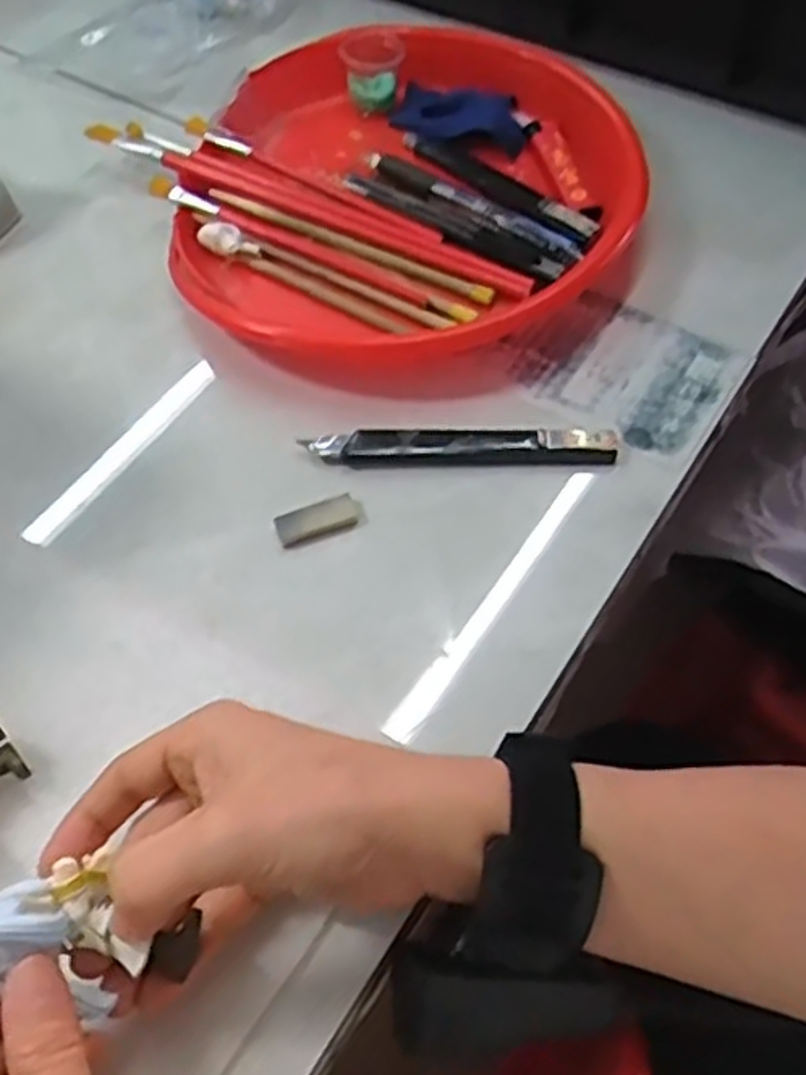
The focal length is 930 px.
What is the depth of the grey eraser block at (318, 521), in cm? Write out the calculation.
Opposite edges: (276, 534), (361, 506)
Physical span parallel to the image plane ≈ 3.9 cm
Apparent span = √((361 - 276)² + (534 - 506)²) = 89 px
Distance from the camera = focal length × physical span / apparent span = 930 × 3.9 / 89 = 40.8 cm
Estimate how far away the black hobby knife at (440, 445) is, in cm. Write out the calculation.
Opposite edges: (302, 447), (619, 447)
Physical span parallel to the image plane ≈ 14.2 cm
Apparent span = 619 - 302 = 317 px
Distance from the camera = focal length × physical span / apparent span = 930 × 14.2 / 317 = 41.7 cm
